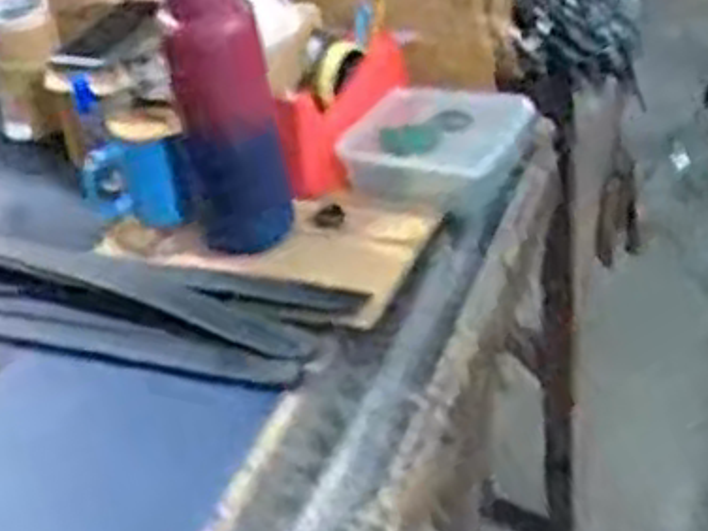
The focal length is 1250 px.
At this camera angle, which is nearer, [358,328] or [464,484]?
[358,328]

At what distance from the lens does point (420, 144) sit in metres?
1.22

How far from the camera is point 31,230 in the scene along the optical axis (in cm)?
126.5

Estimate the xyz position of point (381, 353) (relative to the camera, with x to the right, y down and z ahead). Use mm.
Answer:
(23, 74, 1058)

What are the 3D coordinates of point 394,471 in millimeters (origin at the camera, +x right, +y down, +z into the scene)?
(32, 162, 984)

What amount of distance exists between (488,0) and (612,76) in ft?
0.65

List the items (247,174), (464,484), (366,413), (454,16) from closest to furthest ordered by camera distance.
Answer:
(366,413)
(247,174)
(454,16)
(464,484)

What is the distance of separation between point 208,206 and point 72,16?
0.33 m

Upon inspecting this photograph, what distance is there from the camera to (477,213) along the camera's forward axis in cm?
118.9

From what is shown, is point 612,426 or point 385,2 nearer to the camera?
point 385,2

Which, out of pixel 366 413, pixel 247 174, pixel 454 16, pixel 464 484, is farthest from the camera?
pixel 464 484

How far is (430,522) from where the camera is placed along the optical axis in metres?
1.70

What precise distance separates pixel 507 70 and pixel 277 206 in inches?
11.34

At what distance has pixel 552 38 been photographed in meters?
1.33

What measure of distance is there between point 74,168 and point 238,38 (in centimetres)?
36.2

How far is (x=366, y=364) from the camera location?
3.432ft

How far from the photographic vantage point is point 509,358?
1700 millimetres

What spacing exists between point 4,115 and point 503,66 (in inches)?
21.43

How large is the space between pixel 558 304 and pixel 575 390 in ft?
0.49

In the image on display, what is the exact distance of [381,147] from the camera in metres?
1.21

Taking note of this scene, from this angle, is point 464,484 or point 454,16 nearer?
point 454,16

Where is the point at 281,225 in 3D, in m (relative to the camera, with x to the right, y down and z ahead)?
(-0.069, -0.038, 1.189)

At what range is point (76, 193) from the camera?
4.224 ft
